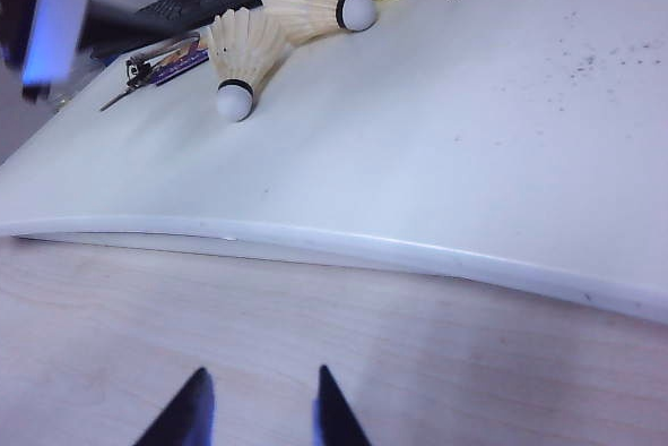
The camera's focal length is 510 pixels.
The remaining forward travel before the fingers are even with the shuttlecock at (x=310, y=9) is 34.0 centimeters.
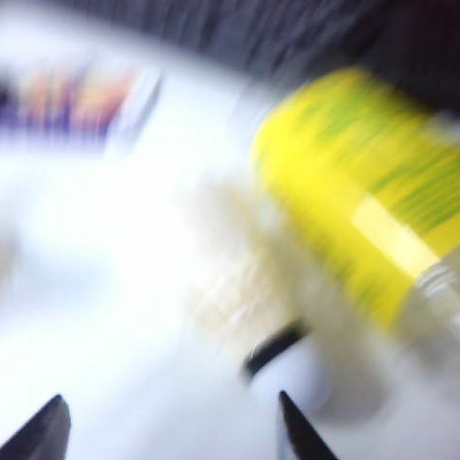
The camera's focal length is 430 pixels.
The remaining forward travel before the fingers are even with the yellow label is 5.7 centimeters.
